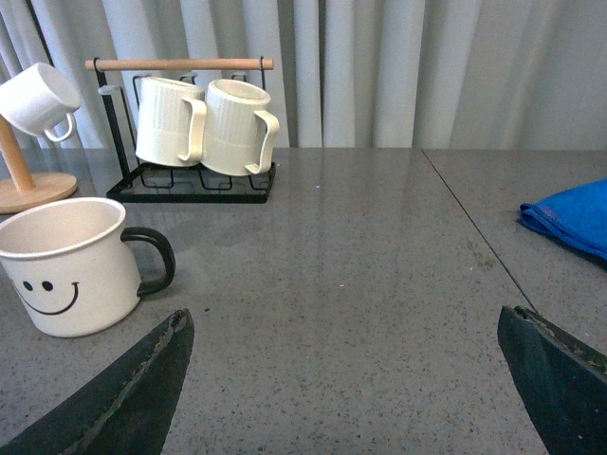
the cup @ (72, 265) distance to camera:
268 millimeters.
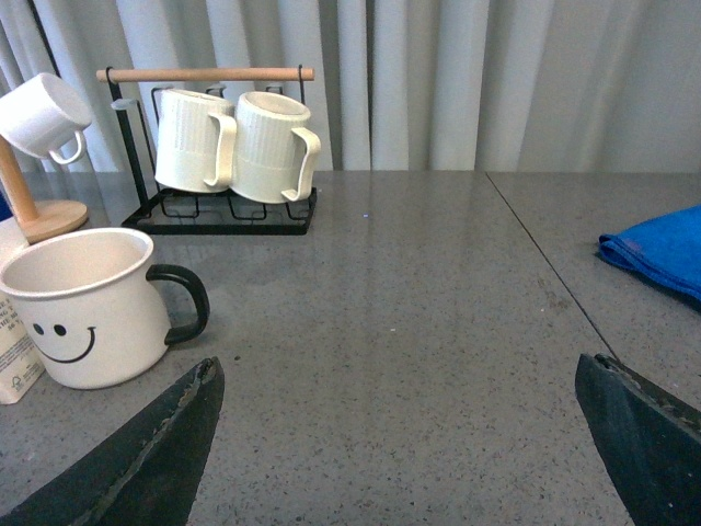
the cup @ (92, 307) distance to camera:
271 millimeters.
